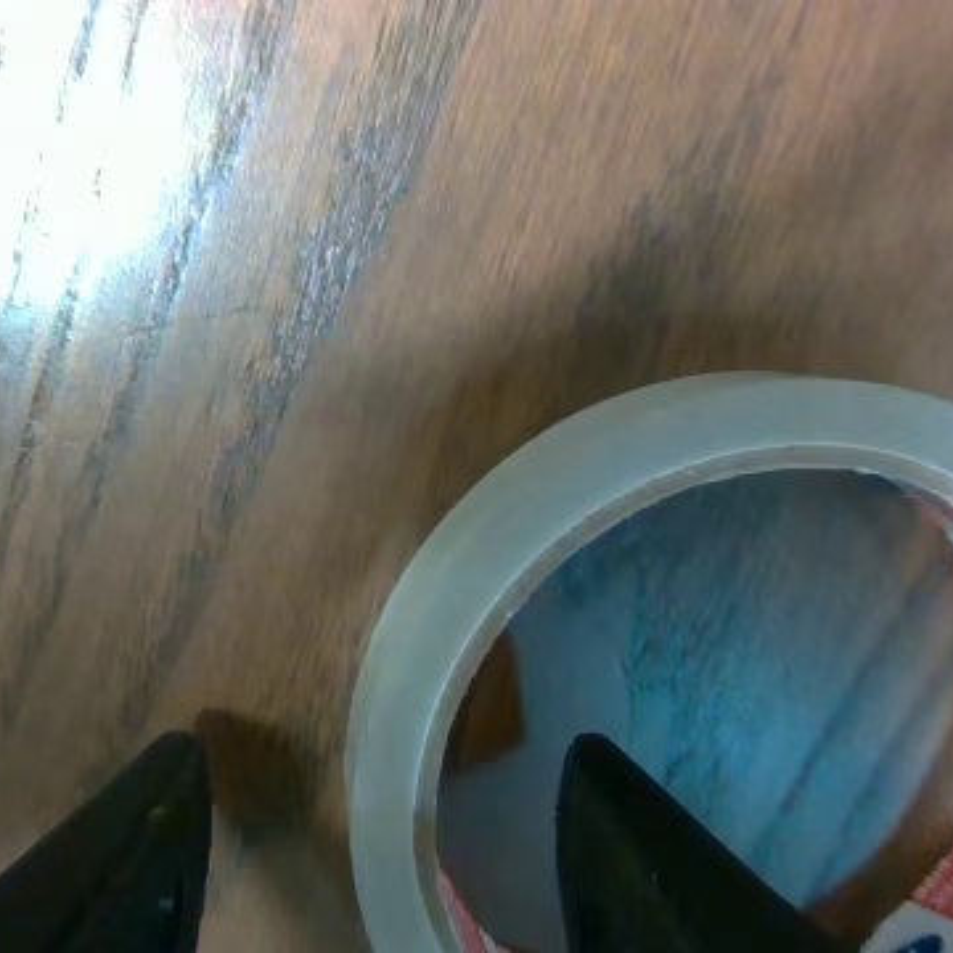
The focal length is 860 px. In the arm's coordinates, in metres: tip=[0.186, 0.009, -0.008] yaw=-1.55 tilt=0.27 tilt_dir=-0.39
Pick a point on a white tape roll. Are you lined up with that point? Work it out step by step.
White tape roll: at (692, 432)
Where the gripper would land: (369, 782)
Gap right in the image ≈ 0.033 m
Gap up in the image ≈ 0.039 m
Image right, in the arm's axes = (cos(yaw), sin(yaw)) = (cos(-1.55), sin(-1.55)) = (0.021, -1.000)
Image up, in the arm's axes = (-sin(yaw), cos(yaw)) = (1.000, 0.021)
Move = gap right × image right + gap up × image up = 0.033 × (0.021, -1.000) + 0.039 × (1.000, 0.021) = (0.040, -0.032) m
Goal = tip + move = (0.186, 0.009) + (0.040, -0.032) = (0.226, -0.023) m
Distance to move = √(0.040² + (-0.032)²) = 0.051 m
Lined up (within 0.02 m)? 0.051 ≥ 0.02, so no
